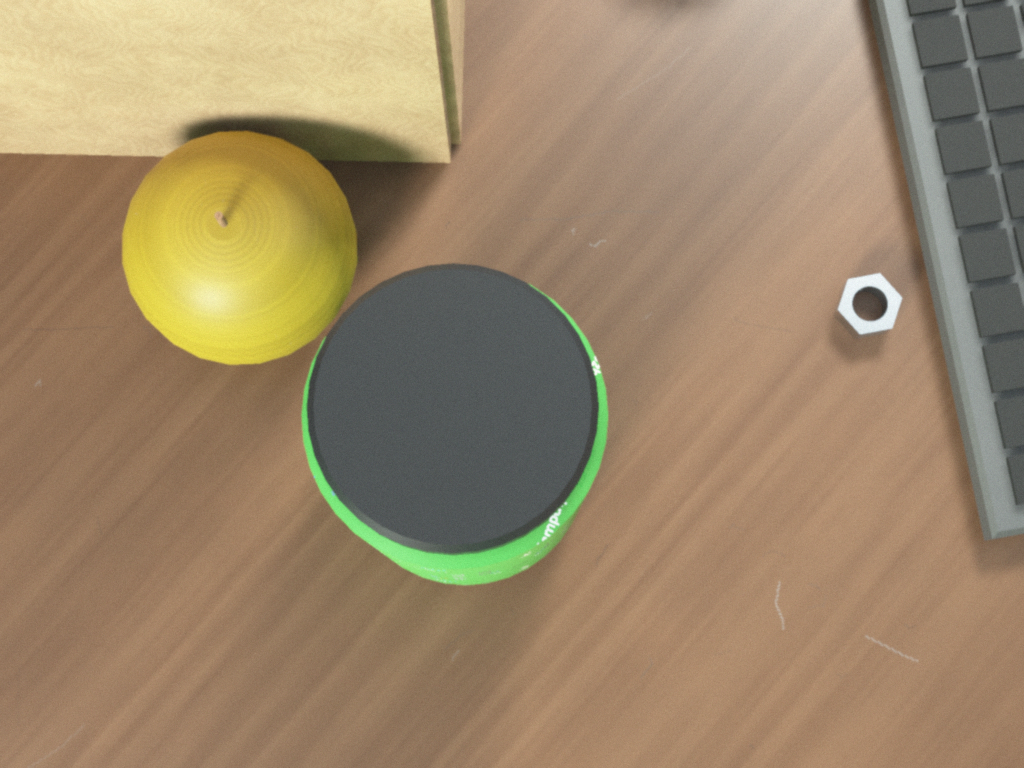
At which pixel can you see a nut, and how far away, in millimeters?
(880, 292), 613 millimeters

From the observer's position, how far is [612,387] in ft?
2.02

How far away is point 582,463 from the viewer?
46.2 cm

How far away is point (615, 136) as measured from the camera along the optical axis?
2.061ft

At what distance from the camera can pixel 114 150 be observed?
2.037 feet

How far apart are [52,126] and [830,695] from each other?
12.59 inches

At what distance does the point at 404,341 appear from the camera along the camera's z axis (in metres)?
0.47

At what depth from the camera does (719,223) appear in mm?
624

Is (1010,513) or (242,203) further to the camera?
(1010,513)

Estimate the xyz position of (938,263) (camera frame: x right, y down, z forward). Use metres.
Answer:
(0.144, -0.041, 0.608)

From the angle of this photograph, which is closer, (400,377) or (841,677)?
(400,377)

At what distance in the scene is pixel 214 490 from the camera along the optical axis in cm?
61.0

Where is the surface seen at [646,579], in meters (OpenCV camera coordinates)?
(0.045, 0.066, 0.606)

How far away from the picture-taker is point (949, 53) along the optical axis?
615mm

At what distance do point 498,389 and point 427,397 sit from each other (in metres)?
0.02

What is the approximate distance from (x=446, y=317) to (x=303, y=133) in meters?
0.15

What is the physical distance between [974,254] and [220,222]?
0.25m

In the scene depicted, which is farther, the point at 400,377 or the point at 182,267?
the point at 182,267
